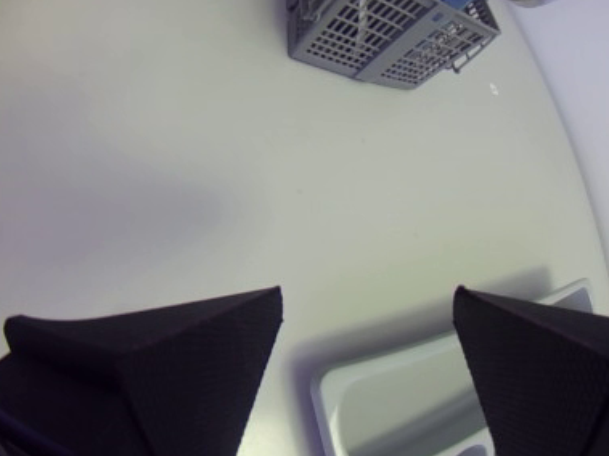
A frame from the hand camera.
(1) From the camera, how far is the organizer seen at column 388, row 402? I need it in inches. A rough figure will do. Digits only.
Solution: 10
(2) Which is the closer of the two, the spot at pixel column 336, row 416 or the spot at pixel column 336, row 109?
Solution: spot at pixel column 336, row 416
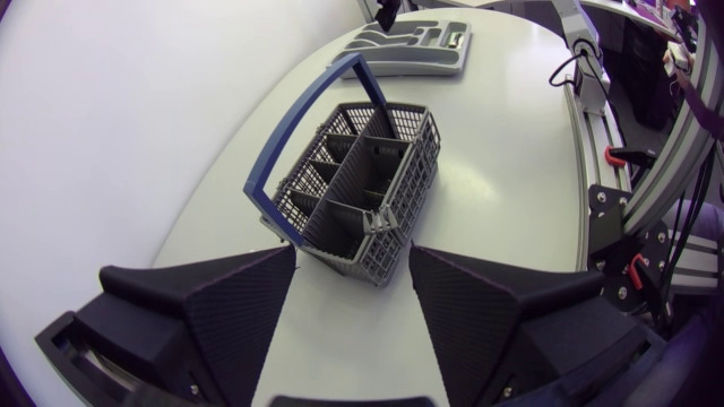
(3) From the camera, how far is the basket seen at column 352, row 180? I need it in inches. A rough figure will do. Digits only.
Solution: 13
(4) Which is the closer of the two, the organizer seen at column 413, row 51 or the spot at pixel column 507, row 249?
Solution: spot at pixel column 507, row 249
